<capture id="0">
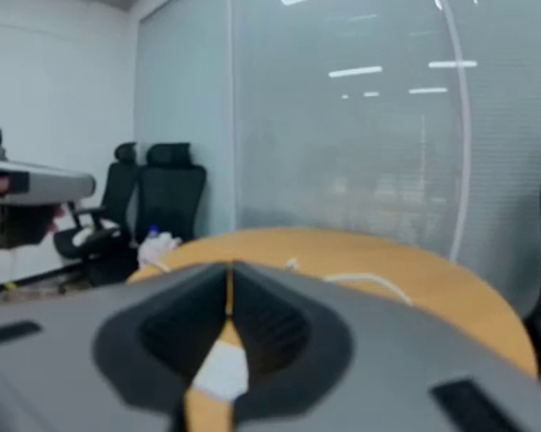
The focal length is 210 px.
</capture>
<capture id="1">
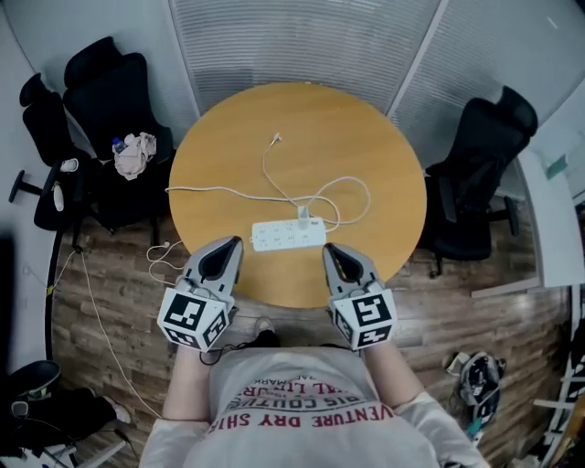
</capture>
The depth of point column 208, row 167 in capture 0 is 1.245 m.
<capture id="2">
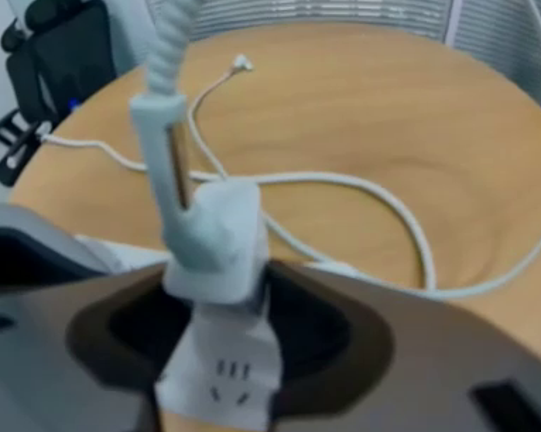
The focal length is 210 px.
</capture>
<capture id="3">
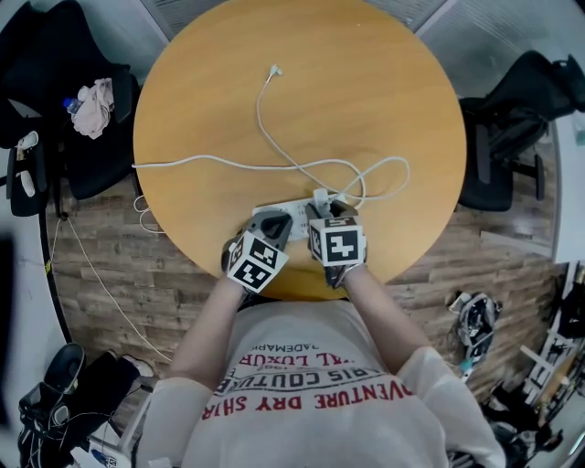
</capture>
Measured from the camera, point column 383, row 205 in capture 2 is 0.174 m away.
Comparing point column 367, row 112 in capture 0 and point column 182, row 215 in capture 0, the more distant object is point column 182, row 215 in capture 0.
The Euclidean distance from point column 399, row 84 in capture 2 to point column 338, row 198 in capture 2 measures 0.247 m.
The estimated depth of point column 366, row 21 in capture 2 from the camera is 0.467 m.
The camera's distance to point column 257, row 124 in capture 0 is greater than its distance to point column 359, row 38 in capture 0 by 0.327 m.
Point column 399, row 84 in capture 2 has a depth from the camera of 0.270 m.
